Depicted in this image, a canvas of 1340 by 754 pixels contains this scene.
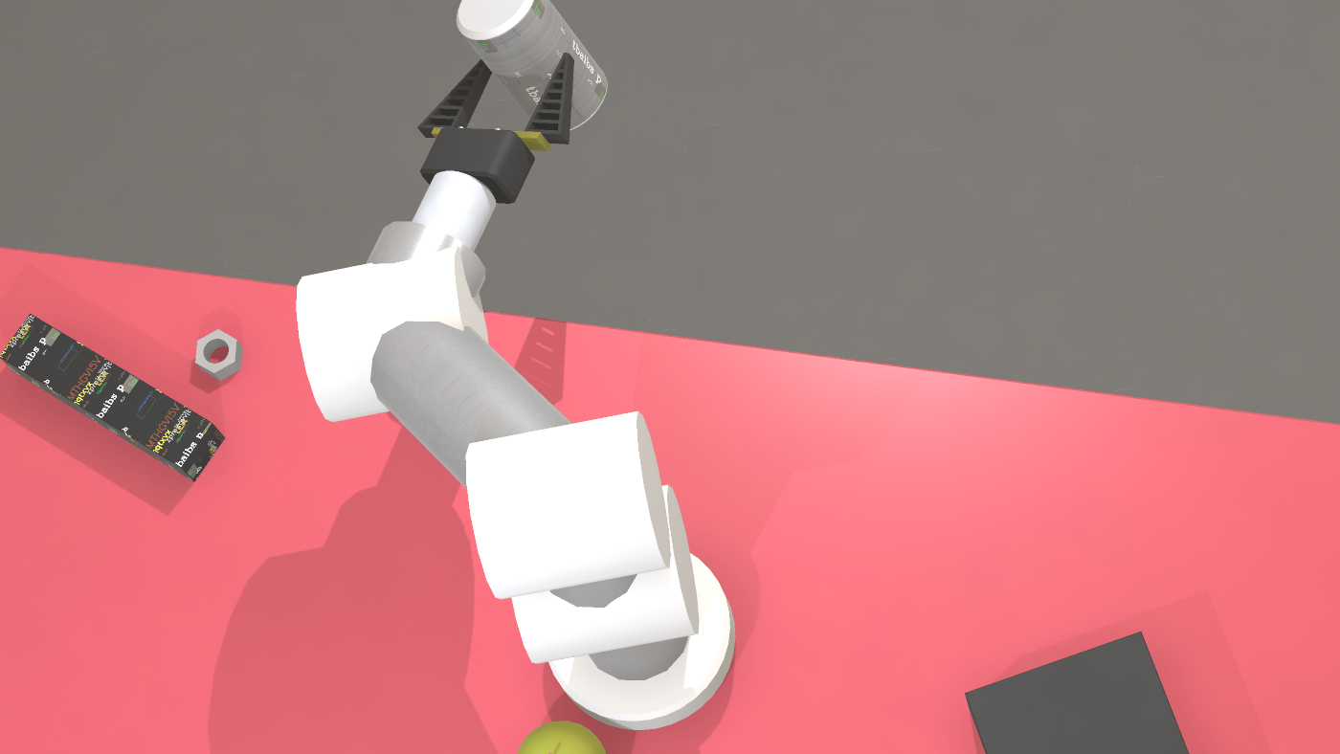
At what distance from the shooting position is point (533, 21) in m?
2.231

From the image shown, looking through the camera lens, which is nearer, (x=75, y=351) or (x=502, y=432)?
(x=502, y=432)

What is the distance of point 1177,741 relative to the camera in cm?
215.1

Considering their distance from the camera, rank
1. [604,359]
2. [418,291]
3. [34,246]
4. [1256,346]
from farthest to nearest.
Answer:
[34,246], [1256,346], [604,359], [418,291]

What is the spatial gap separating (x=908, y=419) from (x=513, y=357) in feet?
1.024

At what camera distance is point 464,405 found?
6.765 feet

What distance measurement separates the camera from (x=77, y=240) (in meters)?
3.335

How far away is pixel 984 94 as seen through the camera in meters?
3.222

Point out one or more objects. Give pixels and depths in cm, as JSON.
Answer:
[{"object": "nut", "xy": [213, 343], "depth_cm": 241.5}]

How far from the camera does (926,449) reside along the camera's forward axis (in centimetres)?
229.9

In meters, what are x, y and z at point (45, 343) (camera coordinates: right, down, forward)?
(-0.489, -0.027, 2.408)

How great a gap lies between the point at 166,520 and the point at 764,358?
0.480m

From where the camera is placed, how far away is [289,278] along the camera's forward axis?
129.04 inches

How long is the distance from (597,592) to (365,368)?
23.6 centimetres

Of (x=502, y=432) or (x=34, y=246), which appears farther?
(x=34, y=246)

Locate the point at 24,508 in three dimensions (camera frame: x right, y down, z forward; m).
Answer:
(-0.504, 0.103, 2.402)

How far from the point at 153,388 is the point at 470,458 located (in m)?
0.463

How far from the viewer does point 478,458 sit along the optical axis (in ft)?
6.575
